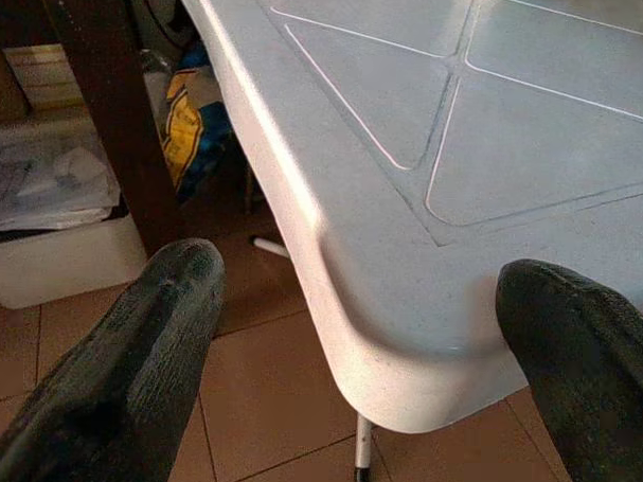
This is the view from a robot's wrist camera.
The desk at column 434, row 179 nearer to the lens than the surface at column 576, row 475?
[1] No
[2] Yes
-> 1
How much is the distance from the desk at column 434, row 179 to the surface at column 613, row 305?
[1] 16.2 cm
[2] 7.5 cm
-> 2
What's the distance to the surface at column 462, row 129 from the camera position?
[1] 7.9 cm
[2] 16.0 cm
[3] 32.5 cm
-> 2
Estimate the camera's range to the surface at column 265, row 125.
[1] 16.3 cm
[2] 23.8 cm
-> 1
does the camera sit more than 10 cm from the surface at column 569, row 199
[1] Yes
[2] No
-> 1
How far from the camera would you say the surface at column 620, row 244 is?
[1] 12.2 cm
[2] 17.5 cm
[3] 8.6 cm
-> 1
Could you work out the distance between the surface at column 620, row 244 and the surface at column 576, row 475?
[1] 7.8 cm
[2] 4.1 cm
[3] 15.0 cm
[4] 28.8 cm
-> 1
